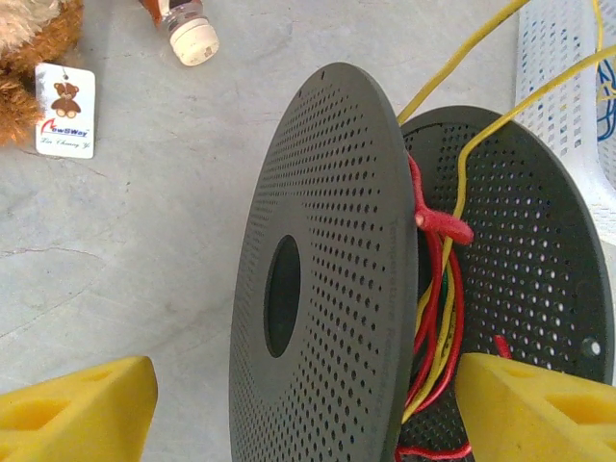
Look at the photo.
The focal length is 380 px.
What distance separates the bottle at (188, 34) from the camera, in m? roughly 0.259m
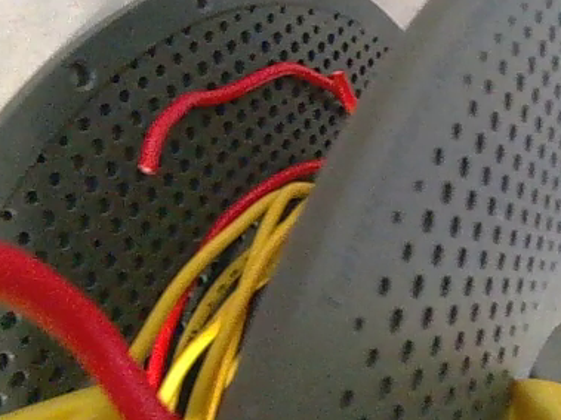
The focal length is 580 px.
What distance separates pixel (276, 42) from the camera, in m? roughly 0.133m
